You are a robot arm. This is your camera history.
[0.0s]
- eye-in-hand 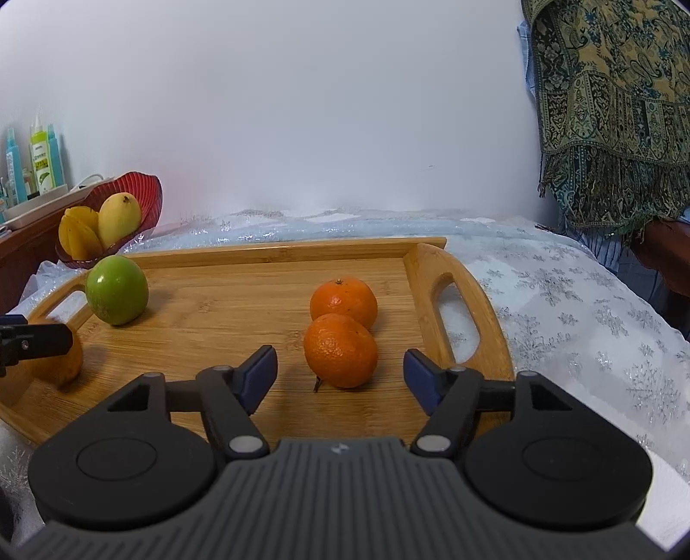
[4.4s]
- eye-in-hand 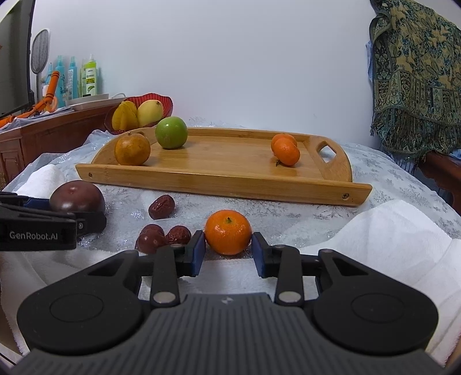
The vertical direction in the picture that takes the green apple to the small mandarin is down.
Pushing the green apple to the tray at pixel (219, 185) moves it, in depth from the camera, closer
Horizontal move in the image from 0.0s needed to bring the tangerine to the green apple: left.
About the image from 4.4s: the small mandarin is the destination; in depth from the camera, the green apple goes closer
